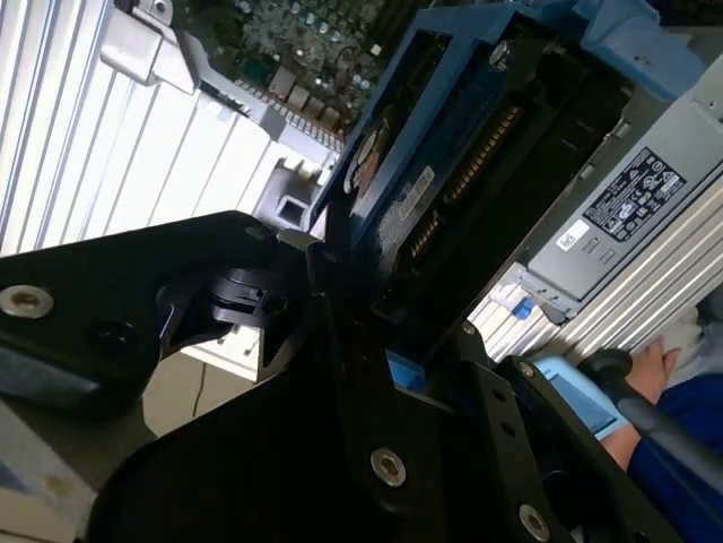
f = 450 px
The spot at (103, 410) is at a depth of 6.4 cm.
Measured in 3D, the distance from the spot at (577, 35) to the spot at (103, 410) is 11.2 cm.
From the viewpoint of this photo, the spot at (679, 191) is 34.2 cm away.
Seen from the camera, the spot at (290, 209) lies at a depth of 47.7 cm.
